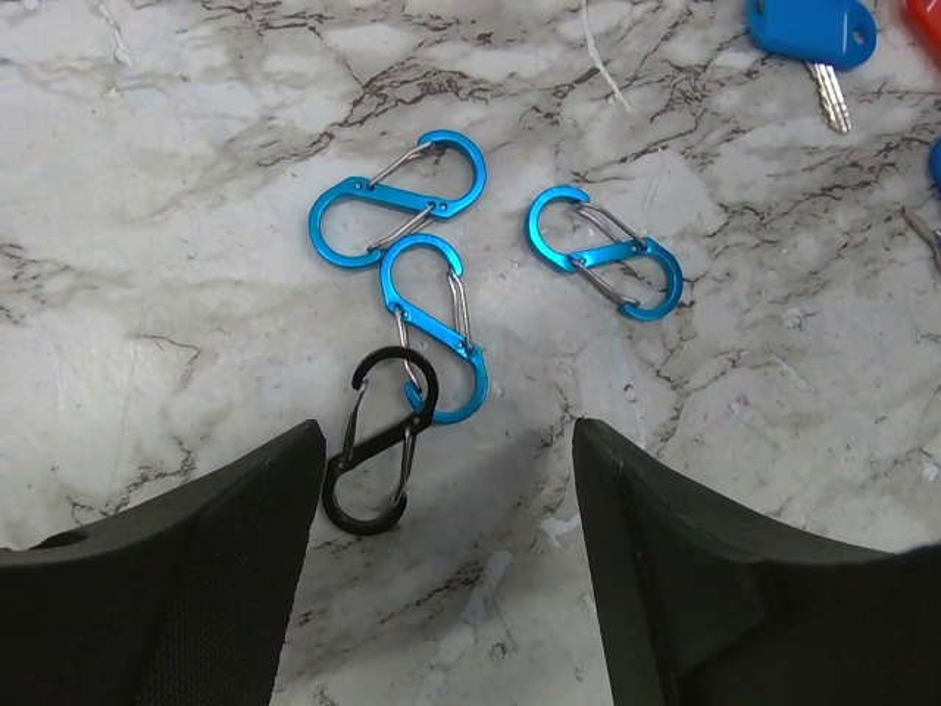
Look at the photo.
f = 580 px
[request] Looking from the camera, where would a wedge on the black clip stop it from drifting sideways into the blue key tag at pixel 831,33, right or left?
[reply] right
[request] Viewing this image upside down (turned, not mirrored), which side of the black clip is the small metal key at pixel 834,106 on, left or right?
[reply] left
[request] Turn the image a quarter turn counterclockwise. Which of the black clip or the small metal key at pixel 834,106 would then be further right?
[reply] the black clip
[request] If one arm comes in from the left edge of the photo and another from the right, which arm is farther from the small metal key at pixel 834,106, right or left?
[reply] left
